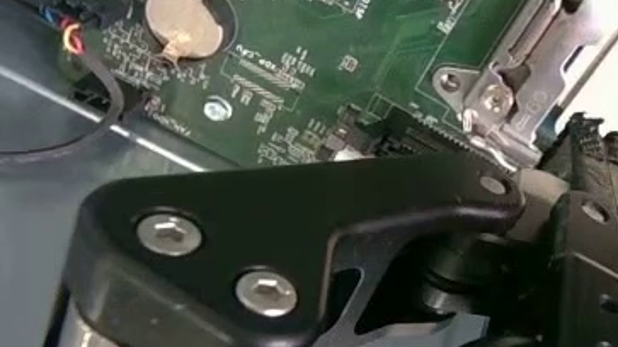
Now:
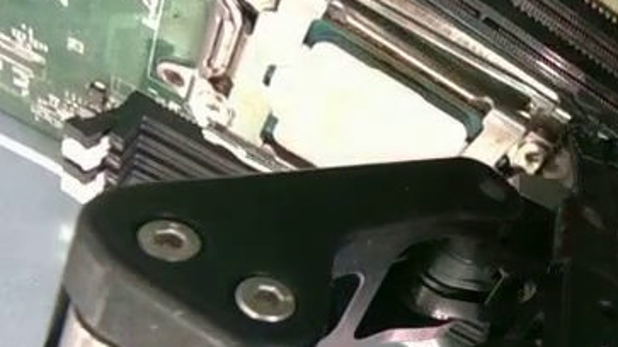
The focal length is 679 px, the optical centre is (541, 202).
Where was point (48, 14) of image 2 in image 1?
[335, 31]
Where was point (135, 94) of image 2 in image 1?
[394, 110]
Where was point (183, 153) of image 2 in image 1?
hidden
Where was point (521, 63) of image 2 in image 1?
out of view
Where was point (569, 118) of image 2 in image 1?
out of view
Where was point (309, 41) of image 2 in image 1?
out of view
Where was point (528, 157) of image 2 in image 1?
out of view
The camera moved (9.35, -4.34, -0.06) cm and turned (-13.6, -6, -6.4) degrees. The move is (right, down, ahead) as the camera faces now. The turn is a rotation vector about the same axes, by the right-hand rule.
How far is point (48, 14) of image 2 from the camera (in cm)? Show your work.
Same point in image 1: (335, 31)
Lens distortion: too large to triangulate
Depth ~ 16.6 cm
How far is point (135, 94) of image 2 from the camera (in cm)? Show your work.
Same point in image 1: (394, 110)
Lens distortion: small
Corrected for the turn = (394, 110) rotated by (13.6, 6, 6.4) degrees = (481, -73)
Disparity in x = 481 - 135 = 346 px
Pixels from centre = 481 - 541 = -60 px
Depth = (focal length * move right - pixels from centre * move ahead) / disparity = (679 * 9.35 - (-60) * (-0.06)) / 346 = (6348.65 - 3.6) / 346 = 6345.05 / 346 = 18.3 cm
